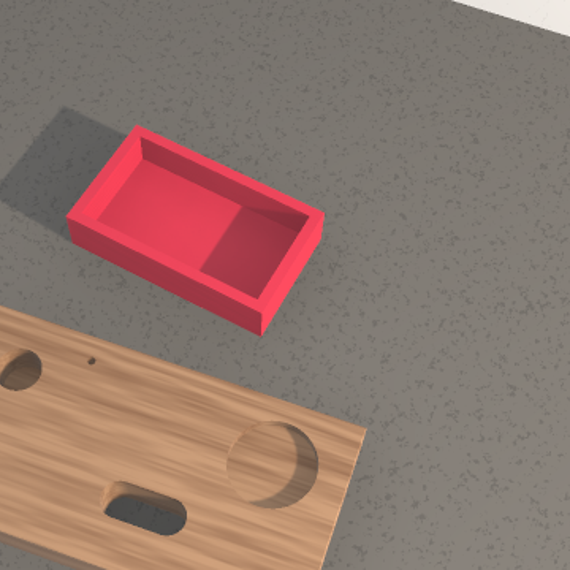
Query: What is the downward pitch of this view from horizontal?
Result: 61 deg
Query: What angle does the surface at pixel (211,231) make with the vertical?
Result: 90 deg
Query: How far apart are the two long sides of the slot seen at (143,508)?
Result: 1.8cm
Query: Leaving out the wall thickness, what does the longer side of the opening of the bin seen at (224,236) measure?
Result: 10.3cm
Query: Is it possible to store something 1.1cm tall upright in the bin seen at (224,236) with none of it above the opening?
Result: Yes
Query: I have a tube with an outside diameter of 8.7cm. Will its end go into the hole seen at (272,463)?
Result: No
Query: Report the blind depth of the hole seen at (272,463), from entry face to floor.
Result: 0.6cm
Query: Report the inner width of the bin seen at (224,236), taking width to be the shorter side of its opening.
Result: 5.7cm
